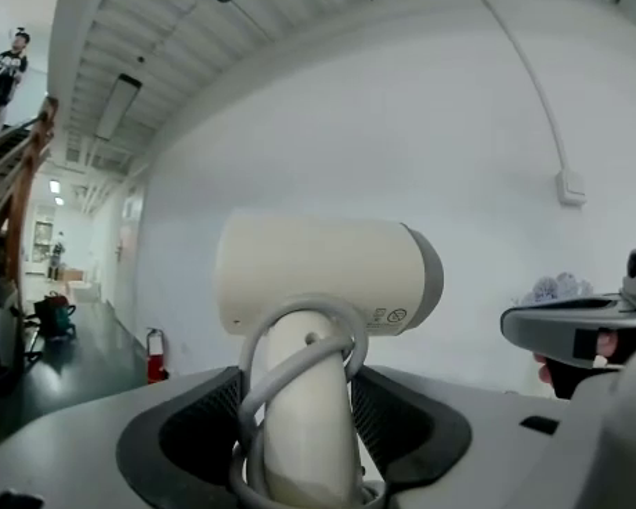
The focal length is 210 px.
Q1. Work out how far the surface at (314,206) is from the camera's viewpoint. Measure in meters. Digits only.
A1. 0.802

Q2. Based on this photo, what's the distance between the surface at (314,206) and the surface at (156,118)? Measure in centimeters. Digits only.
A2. 254.8

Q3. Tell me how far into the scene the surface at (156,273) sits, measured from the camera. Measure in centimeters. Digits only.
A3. 146.9

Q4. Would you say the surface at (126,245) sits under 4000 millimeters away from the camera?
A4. yes

